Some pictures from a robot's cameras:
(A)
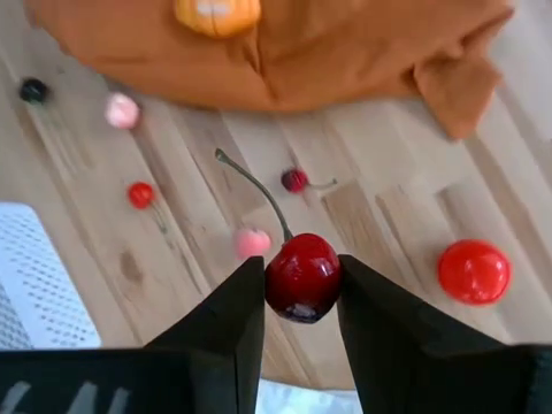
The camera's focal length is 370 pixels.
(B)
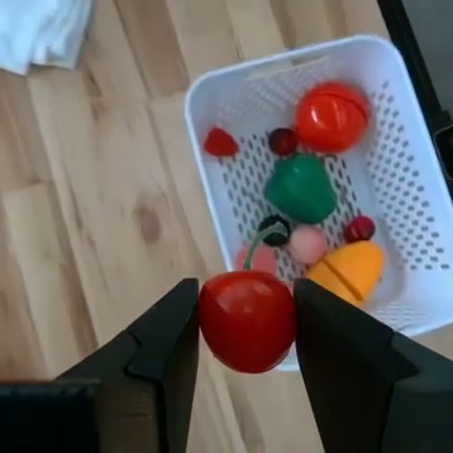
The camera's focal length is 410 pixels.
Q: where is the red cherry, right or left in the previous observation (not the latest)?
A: Left.
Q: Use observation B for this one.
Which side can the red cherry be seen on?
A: Right.
